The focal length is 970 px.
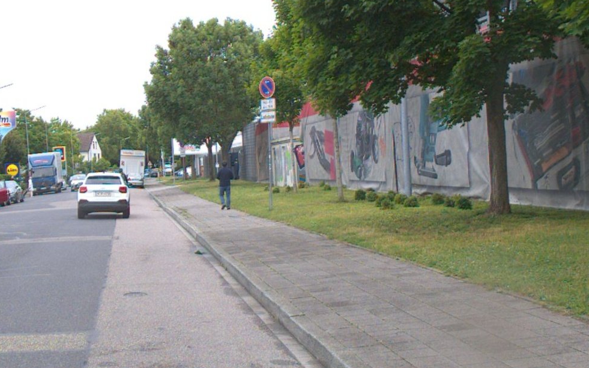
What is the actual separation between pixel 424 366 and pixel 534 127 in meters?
15.6

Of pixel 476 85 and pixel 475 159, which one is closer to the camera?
pixel 476 85

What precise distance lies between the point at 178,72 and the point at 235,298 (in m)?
48.9

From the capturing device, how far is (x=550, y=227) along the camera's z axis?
15.4m

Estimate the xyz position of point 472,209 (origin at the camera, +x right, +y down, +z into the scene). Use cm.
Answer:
(392, 53, 2192)

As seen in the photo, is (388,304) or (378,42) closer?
(388,304)

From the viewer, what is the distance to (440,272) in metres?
11.8

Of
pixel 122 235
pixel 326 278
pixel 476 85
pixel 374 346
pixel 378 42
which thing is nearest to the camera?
pixel 374 346

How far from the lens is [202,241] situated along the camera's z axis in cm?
2114

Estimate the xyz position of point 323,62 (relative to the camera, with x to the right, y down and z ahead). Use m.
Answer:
(0.56, -2.22, 18.67)

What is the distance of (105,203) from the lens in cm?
3210

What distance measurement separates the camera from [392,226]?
18.8 metres

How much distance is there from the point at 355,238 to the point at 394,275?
526cm

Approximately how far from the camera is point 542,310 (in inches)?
344

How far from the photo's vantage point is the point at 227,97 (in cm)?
5900

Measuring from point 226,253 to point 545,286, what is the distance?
8236 mm

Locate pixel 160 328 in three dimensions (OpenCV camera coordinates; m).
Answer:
(-1.31, 1.35, 9.47)

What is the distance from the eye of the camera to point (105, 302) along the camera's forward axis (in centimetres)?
1130

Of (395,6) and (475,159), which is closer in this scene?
(395,6)

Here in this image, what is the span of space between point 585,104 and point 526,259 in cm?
879

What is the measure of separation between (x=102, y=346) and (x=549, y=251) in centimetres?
607

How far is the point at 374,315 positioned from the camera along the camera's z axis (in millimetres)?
9212

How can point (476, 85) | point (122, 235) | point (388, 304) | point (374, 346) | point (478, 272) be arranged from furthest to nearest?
1. point (122, 235)
2. point (476, 85)
3. point (478, 272)
4. point (388, 304)
5. point (374, 346)
